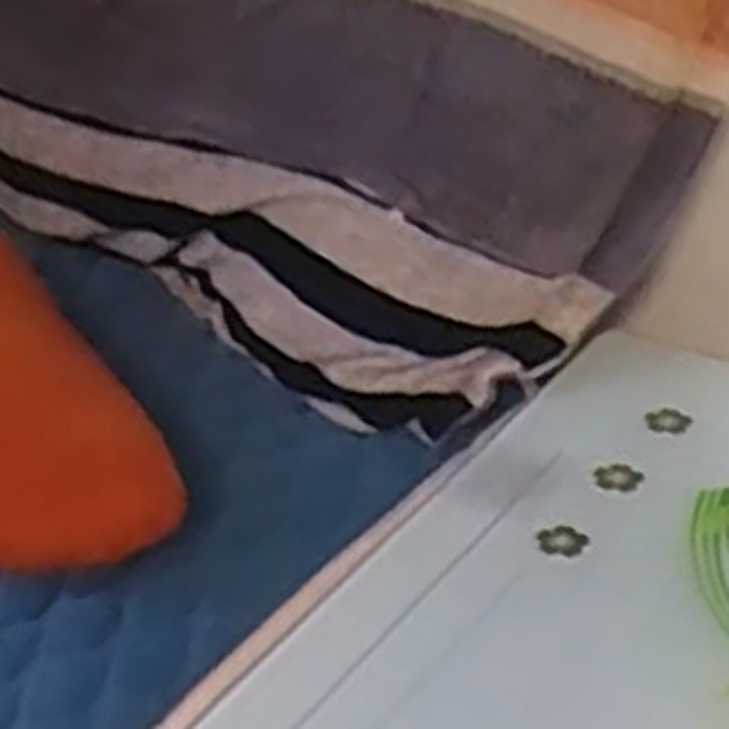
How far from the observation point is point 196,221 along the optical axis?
0.94 m

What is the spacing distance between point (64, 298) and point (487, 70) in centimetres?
36.5

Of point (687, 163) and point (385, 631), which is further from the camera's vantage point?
point (687, 163)

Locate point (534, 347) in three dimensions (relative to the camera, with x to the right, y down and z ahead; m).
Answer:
(0.098, -0.010, 0.864)

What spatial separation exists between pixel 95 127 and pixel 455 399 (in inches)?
12.07

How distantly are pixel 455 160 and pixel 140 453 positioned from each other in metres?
0.24

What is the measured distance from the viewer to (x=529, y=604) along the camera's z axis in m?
0.73

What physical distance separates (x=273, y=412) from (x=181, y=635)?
0.19 metres

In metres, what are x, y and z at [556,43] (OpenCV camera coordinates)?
(0.102, -0.169, 0.799)

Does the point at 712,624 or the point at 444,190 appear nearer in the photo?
the point at 712,624

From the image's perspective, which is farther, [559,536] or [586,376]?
[586,376]

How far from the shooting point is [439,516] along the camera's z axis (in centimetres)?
80.2

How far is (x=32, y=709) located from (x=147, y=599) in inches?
3.20

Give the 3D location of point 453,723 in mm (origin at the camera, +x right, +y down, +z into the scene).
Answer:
(39, 160, 658)

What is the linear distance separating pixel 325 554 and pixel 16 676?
0.17m

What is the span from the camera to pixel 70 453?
2.326 feet

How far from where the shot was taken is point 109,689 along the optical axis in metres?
0.72

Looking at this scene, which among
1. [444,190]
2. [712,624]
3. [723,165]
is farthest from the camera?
[723,165]

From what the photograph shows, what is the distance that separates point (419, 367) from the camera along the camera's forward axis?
2.836ft

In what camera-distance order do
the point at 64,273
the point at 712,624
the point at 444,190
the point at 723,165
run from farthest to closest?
the point at 64,273, the point at 723,165, the point at 444,190, the point at 712,624

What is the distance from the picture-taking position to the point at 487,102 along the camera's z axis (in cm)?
81.2

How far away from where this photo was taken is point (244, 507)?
32.83 inches

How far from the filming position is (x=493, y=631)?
2.334 feet
